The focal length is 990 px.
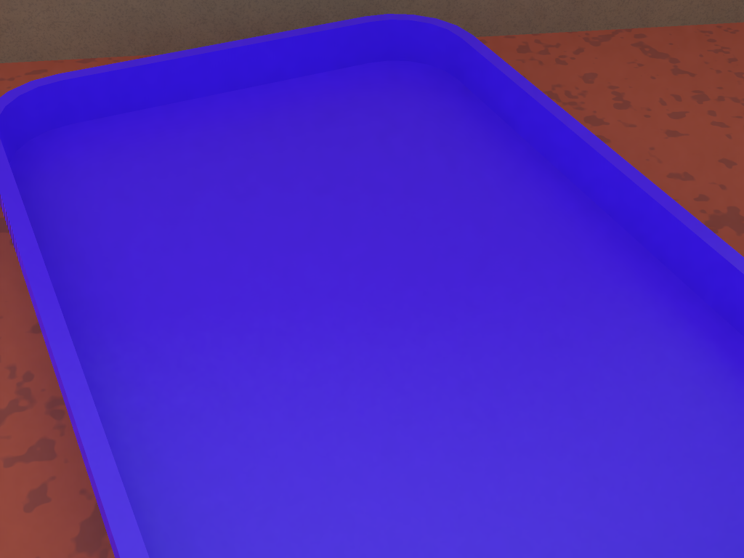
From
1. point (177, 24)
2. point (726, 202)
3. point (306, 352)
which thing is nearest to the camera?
point (306, 352)

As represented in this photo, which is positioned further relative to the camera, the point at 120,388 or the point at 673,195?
the point at 673,195

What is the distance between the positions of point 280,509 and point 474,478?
38mm

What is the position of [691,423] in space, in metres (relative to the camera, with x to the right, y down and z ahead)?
(0.065, 0.030, 0.203)

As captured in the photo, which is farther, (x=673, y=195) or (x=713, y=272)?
(x=673, y=195)

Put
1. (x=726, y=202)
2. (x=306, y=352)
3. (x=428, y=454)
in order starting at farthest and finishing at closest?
(x=726, y=202) → (x=306, y=352) → (x=428, y=454)

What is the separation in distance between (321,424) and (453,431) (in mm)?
27

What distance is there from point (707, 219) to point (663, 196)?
2.9 centimetres

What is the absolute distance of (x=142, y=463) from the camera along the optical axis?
0.192 meters

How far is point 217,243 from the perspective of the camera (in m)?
0.246

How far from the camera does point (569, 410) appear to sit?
20.5cm

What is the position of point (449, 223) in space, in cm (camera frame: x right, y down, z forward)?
(2.0, -1.4, 25.4)

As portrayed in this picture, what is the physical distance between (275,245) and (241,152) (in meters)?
0.044

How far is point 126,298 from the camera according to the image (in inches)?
9.03

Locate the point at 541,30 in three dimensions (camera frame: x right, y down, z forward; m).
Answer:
(0.059, -0.087, 0.347)

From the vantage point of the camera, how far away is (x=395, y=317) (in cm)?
22.6

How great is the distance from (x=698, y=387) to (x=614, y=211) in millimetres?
61

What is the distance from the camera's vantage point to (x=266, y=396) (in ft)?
0.677

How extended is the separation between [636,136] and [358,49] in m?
0.091

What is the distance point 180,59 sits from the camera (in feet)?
0.956

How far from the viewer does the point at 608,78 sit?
323mm

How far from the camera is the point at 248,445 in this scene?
0.643 feet
